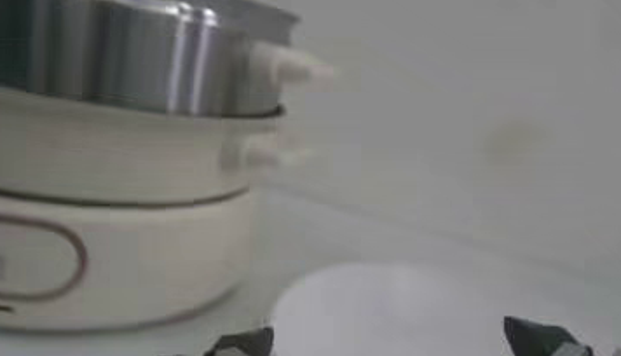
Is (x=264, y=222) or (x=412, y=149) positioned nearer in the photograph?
(x=264, y=222)

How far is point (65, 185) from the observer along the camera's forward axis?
0.340m

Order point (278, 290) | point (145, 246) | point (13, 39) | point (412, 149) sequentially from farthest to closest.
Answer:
1. point (412, 149)
2. point (278, 290)
3. point (145, 246)
4. point (13, 39)

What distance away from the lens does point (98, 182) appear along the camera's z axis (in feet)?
1.128

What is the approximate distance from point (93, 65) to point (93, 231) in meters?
0.096

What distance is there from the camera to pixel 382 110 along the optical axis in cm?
73.8

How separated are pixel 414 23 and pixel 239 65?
1.316ft

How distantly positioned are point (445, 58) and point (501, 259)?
260mm

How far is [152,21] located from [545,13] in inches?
20.40

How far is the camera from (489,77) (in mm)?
702

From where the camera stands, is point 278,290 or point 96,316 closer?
point 96,316

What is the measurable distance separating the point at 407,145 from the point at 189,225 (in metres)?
0.413

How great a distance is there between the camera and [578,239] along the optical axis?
2.301ft

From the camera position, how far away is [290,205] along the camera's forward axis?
2.393ft

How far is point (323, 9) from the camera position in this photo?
740mm

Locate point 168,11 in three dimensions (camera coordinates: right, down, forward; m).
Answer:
(-0.078, -0.093, 0.334)

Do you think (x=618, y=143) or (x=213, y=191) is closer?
(x=213, y=191)

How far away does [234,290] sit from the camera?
477 mm

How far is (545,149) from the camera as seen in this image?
696mm

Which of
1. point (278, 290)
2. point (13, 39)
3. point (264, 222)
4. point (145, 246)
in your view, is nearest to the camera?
point (13, 39)

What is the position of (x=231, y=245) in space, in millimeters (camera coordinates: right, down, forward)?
(-57, 50, 429)

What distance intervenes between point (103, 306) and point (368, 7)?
0.506 m

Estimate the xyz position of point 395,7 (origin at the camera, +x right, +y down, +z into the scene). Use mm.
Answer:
(107, -212, 719)
